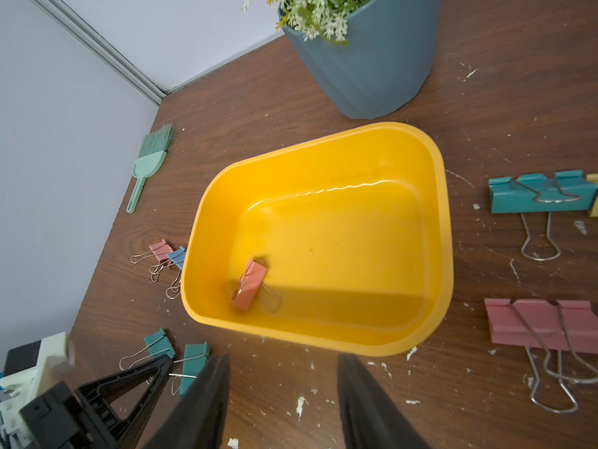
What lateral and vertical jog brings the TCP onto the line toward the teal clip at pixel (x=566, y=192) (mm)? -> Move the gripper 195 mm right and 32 mm up.
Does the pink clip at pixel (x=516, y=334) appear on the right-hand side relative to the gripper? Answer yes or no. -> Yes
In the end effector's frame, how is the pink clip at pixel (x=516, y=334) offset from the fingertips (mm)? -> In the gripper's frame, the offset from the fingertips to the pink clip at pixel (x=516, y=334) is 156 mm right, 42 mm down and 54 mm forward.
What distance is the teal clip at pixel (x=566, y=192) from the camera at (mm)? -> It's about 168 mm away.
